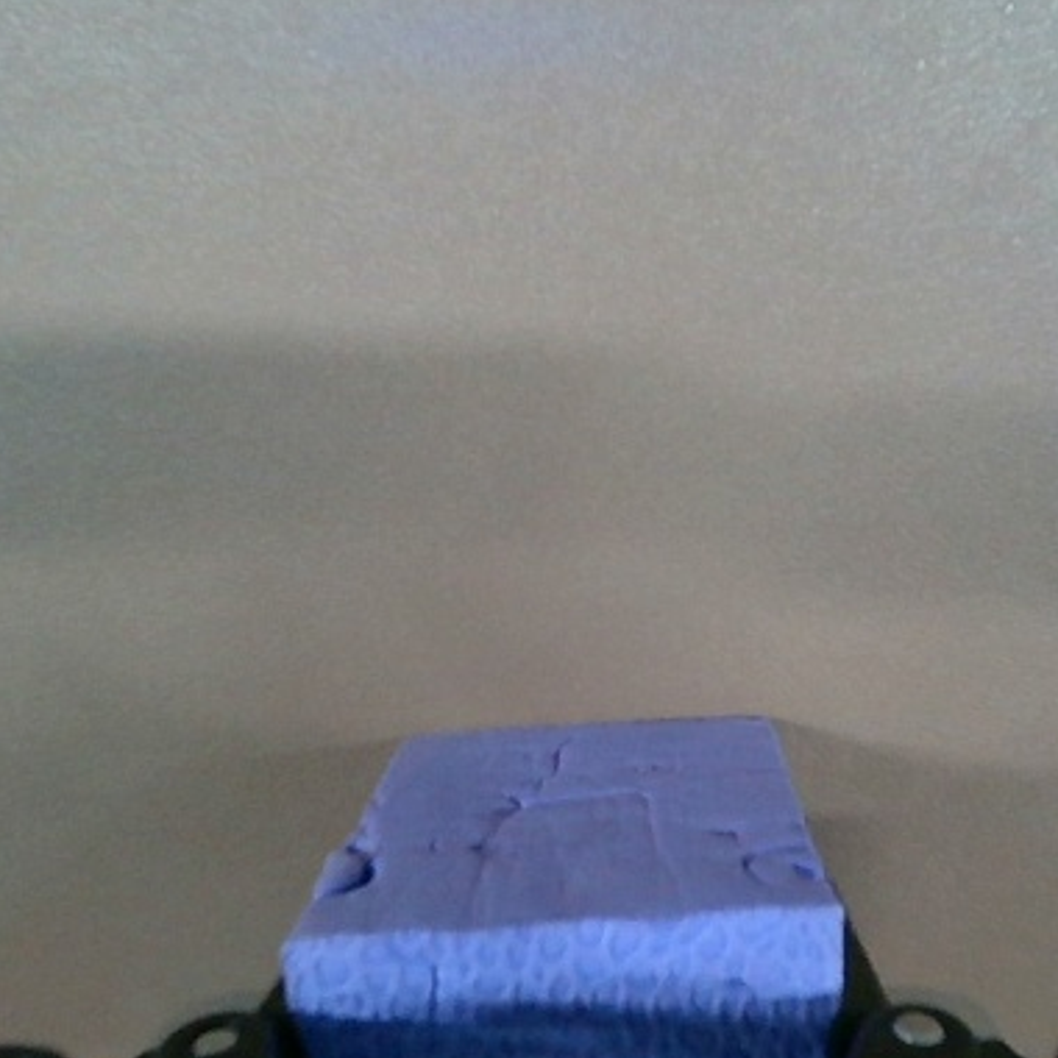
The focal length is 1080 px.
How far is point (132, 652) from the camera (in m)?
0.167
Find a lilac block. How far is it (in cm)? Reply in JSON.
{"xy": [561, 959], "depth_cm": 10.8}
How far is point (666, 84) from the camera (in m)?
0.144
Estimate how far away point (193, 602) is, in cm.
16.5
